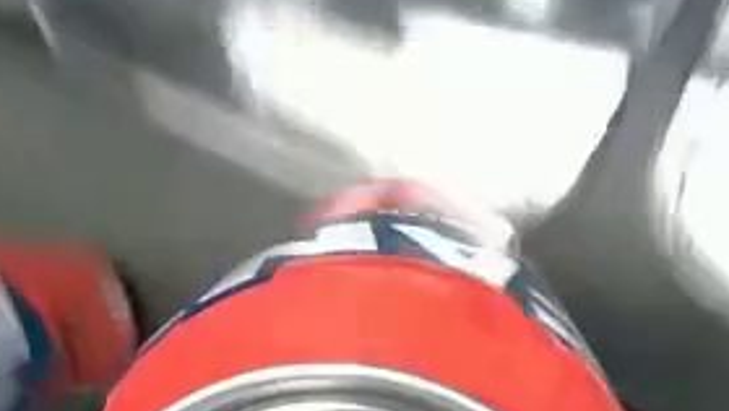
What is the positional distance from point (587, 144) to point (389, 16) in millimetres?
85

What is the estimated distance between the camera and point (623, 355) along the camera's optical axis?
0.937ft

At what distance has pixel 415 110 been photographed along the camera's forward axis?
1.021ft

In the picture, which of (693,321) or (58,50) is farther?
(58,50)

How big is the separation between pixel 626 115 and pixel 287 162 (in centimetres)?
12.1

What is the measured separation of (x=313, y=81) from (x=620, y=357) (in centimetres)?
14.8

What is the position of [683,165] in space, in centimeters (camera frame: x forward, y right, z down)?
(28.5, 10.2, -1.2)

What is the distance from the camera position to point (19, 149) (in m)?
0.360

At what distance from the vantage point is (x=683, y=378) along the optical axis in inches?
11.04

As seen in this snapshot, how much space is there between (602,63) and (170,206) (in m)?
0.170

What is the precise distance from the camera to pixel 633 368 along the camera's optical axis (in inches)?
11.21

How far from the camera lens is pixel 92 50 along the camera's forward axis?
0.352m

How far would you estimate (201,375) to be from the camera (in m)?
0.077

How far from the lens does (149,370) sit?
82 millimetres

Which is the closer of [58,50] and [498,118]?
[498,118]

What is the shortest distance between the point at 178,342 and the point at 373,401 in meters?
0.022

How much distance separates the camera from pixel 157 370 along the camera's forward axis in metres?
0.081

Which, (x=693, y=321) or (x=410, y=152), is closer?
(x=693, y=321)

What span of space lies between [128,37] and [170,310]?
0.115 meters

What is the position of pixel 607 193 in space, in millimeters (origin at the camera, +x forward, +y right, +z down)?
(291, 80, -3)

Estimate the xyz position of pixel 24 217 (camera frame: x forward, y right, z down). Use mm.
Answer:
(357, -150, 5)

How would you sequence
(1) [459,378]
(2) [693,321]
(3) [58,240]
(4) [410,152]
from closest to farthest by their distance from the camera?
1. (1) [459,378]
2. (2) [693,321]
3. (4) [410,152]
4. (3) [58,240]

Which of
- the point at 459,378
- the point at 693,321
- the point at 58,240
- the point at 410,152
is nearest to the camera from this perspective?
the point at 459,378
